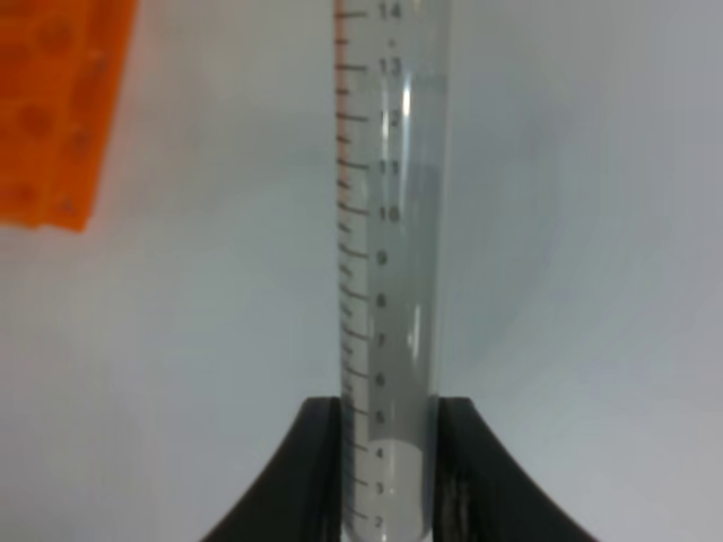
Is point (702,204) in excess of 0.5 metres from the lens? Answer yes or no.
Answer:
no
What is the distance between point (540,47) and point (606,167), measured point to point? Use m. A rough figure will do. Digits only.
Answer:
0.06
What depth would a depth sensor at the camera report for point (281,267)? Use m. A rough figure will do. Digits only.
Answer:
0.33
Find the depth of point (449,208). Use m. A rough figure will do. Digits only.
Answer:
0.32
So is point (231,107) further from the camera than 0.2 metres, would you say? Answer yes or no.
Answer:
yes
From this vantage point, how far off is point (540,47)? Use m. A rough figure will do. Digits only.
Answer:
0.32
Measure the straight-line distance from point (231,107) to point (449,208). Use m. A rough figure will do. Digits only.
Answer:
0.11
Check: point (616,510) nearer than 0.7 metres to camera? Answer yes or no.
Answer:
yes
